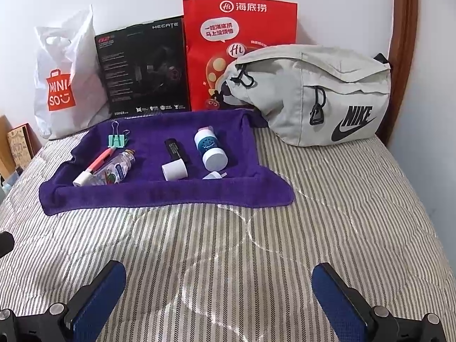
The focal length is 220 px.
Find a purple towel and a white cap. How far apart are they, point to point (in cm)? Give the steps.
Purple towel: pixel (249, 185), depth ≈ 27.3 cm
White cap: pixel (215, 159), depth ≈ 31.8 cm
Offset across the image ≈ 5.9 cm
Depth offset = 31.8 − 27.3 = 4.5 cm
Distance = √(offset across the image² + depth offset²) = √(5.9² + 4.5²) = 7.4 cm
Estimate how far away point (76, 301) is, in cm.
6.7
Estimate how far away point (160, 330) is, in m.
0.186
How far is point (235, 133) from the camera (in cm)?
40.4
